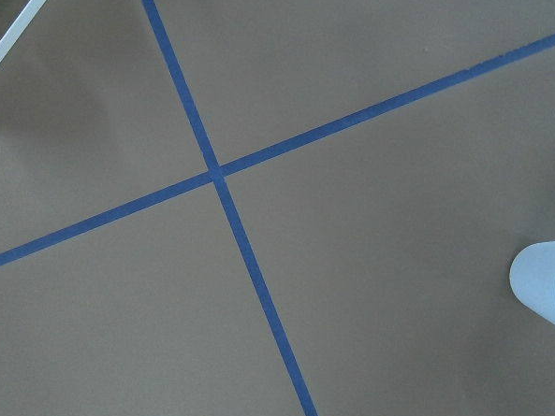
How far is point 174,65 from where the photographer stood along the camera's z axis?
0.373 m

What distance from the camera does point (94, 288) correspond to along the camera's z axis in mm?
373

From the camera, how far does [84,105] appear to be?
37.3 cm

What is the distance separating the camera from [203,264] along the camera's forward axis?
0.373 m

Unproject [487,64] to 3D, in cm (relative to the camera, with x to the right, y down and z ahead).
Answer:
(18.0, -12.3, 37.5)

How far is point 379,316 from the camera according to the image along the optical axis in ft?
1.227

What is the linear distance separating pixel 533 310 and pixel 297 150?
0.806 feet

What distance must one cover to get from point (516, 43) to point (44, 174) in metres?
0.421

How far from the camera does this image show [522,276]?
350mm

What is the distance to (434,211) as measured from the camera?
37.4 cm

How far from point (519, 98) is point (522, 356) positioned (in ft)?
0.729

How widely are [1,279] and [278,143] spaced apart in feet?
0.871

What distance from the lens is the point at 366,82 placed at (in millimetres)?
375

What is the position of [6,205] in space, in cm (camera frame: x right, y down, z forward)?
(-23.4, -0.2, 37.2)

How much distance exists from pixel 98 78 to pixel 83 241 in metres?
0.141

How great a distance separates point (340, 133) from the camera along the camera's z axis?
1.228ft

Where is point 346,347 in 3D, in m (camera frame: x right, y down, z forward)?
(0.059, 0.120, 0.374)

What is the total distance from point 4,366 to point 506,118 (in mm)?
483
